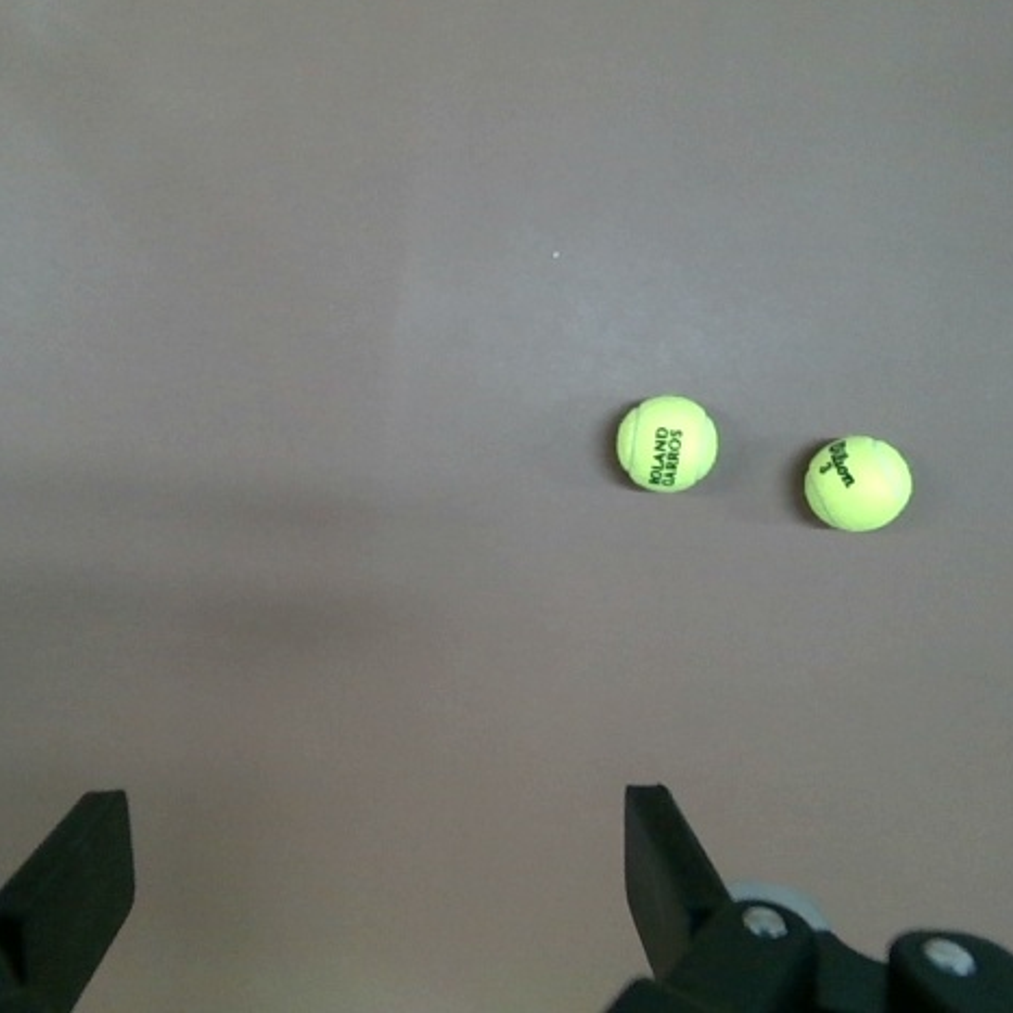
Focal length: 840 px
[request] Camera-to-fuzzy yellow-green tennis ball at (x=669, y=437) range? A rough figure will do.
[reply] 57 cm.
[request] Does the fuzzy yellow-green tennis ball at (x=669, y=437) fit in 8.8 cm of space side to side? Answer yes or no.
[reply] Yes.
